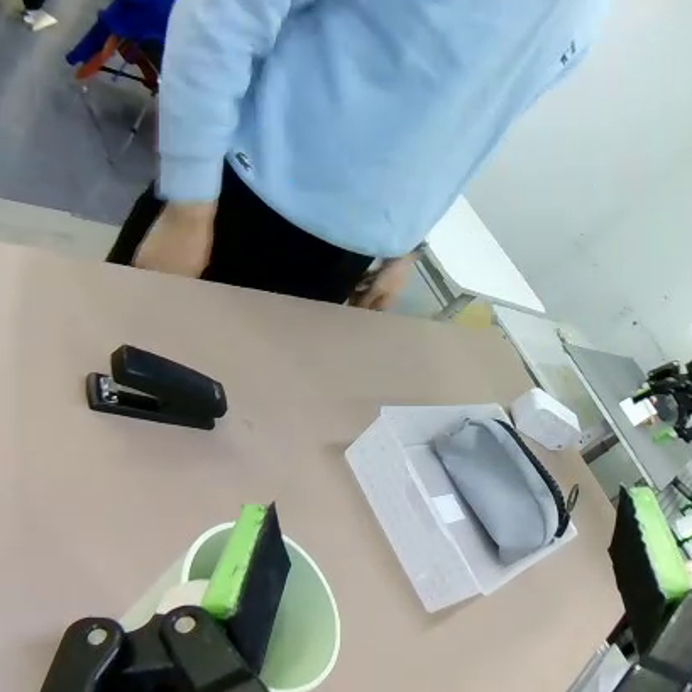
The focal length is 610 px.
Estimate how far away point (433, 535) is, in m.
0.567
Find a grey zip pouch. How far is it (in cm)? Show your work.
Location: (491, 486)
Edge pixels: (463, 418), (544, 547)
Span in pixels = sqrt((544 - 463)**2 + (547 - 418)**2) = 152 px
Real span ~ 18.9 cm
Distance from the camera = focal length * real span / span in pixels = 610 * 18.9 / 152 = 75.8 cm
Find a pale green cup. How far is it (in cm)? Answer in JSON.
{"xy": [305, 628], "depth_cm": 28.8}
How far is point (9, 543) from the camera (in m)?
0.318
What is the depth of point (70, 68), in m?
2.127
